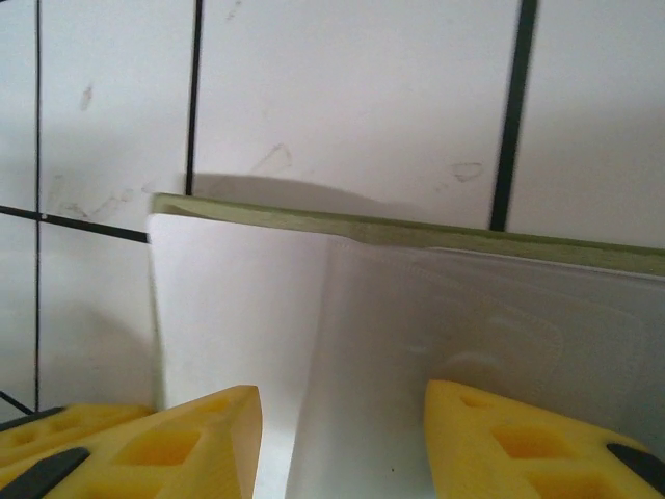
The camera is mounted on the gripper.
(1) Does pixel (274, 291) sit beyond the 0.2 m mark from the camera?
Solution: nope
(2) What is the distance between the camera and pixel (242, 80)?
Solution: ~0.125 m
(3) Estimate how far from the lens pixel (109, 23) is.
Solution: ~0.155 m
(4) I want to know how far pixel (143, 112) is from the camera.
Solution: ~0.149 m
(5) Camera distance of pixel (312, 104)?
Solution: ~0.114 m
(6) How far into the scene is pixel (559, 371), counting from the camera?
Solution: ~0.085 m
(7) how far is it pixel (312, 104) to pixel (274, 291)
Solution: ~0.053 m
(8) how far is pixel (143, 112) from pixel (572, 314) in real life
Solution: ~0.149 m
